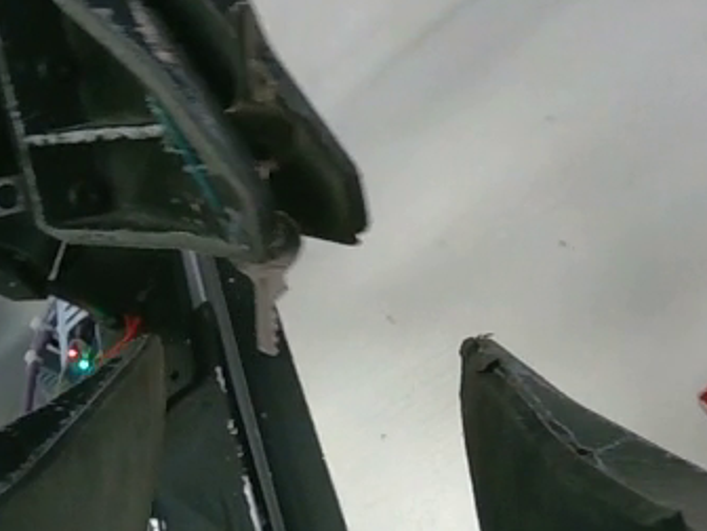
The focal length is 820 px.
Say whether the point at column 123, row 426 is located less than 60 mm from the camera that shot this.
No.
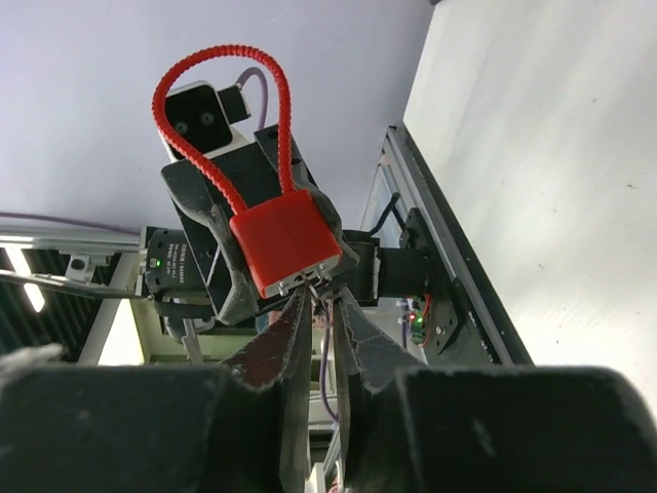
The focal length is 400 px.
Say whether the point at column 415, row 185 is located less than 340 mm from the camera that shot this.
No.
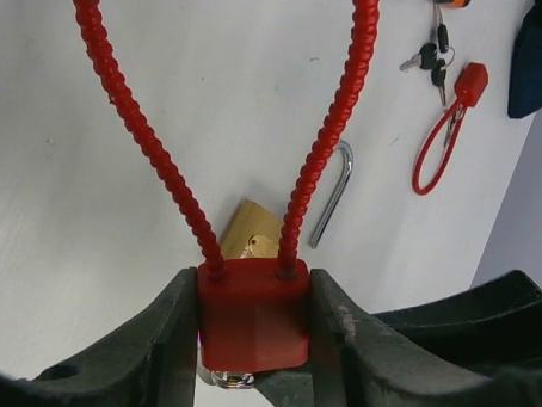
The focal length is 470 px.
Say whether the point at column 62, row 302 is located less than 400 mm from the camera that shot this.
Yes.
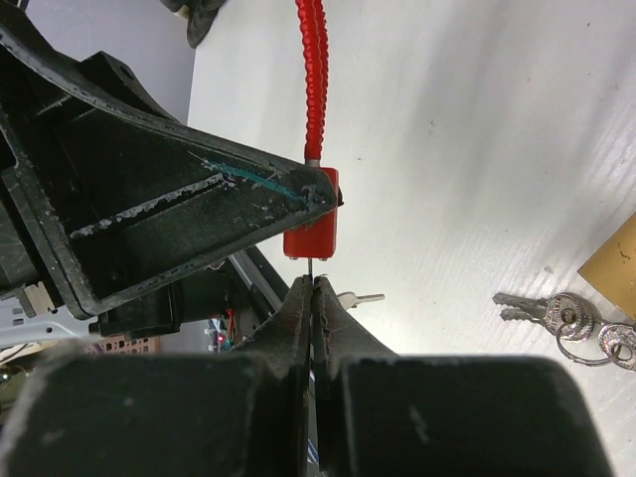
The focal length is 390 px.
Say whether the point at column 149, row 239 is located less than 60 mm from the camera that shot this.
No.
